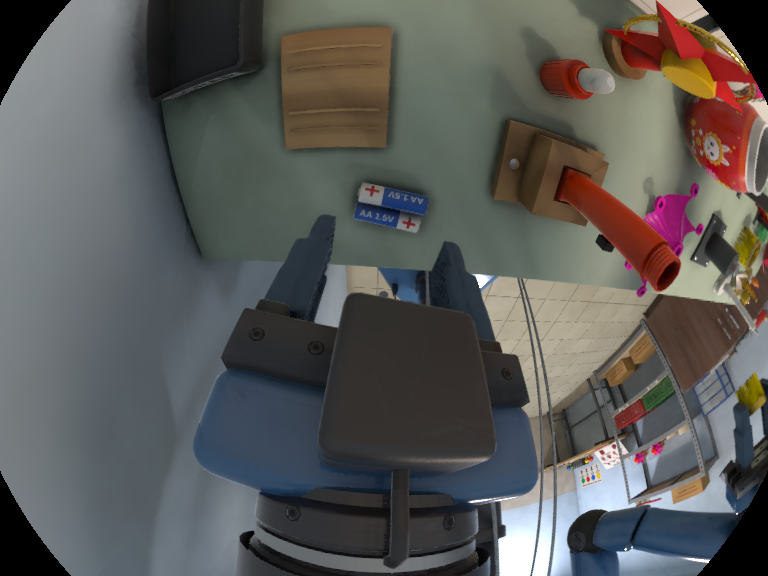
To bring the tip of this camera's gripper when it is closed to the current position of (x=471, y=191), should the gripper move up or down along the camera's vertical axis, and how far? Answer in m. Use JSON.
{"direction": "up", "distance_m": 0.047}

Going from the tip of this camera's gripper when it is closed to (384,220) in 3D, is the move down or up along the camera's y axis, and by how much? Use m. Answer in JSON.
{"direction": "up", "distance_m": 0.024}

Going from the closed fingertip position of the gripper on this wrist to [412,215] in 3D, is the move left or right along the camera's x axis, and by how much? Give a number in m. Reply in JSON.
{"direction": "right", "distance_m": 0.020}

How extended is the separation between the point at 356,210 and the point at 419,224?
0.154 feet

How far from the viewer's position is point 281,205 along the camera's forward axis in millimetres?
190

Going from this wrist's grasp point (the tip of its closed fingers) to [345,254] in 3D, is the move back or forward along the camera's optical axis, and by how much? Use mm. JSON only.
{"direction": "forward", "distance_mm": 65}

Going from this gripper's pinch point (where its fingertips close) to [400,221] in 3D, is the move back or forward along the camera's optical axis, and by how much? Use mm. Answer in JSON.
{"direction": "forward", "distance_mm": 26}

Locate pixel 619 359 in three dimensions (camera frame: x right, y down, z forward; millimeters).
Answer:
(2269, 689, 1661)

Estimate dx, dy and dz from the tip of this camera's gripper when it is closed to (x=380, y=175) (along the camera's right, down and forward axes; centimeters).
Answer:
(-0.4, -5.5, 1.6)

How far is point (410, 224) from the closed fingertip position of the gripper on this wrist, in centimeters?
3.9

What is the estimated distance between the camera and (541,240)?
0.647 ft

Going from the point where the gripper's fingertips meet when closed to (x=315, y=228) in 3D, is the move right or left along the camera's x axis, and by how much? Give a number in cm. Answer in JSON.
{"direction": "left", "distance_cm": 3.7}

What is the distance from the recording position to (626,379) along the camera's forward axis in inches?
65.79

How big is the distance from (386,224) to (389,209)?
11 mm

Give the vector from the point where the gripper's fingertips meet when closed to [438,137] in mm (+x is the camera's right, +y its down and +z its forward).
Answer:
(35, -76, -6)

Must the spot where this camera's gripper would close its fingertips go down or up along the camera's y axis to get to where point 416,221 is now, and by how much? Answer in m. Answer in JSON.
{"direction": "up", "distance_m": 0.023}

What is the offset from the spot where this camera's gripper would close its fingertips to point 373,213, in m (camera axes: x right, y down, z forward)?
(-0.009, -0.028, 0.023)

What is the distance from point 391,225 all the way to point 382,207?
15 millimetres

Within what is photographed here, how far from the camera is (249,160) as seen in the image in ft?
0.534

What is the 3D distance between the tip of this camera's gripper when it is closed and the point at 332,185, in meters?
0.069
